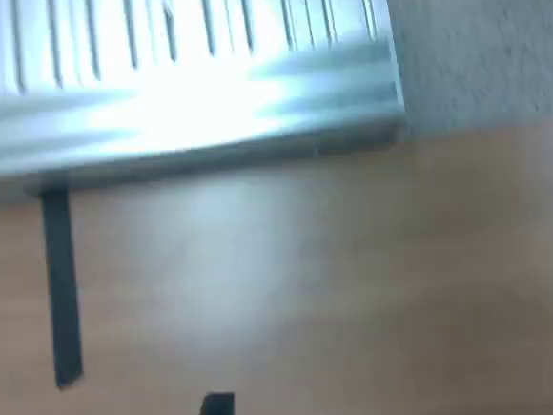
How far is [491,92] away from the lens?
1.239 metres

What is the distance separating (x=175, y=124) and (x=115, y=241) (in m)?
0.120

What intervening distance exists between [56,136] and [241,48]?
0.155 metres

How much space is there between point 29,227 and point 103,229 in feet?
0.208

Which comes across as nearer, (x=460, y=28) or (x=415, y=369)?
(x=415, y=369)

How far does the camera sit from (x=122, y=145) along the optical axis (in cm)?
44.0

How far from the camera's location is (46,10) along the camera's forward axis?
1.516 ft

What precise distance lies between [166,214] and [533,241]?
29.7cm

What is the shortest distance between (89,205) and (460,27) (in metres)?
1.025

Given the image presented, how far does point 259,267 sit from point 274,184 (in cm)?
7.0

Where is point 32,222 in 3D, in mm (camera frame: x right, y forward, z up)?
(-205, 498, -13)

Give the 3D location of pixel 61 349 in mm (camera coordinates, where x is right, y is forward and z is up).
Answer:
(-175, 481, -116)

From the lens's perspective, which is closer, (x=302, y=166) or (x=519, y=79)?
(x=302, y=166)

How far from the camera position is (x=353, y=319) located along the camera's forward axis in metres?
0.465

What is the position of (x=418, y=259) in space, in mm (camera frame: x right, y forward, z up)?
(114, 468, -41)

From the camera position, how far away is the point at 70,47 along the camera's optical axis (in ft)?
1.498

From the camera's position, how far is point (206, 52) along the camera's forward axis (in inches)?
17.55

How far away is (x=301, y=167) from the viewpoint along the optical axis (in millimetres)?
487

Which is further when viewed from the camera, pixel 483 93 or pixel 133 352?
pixel 483 93

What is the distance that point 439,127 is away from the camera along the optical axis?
4.057 ft

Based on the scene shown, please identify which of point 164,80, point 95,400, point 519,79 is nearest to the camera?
point 164,80

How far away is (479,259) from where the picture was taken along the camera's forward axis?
0.464 m

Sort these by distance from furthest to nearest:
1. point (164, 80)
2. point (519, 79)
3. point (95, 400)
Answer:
point (519, 79) > point (95, 400) > point (164, 80)
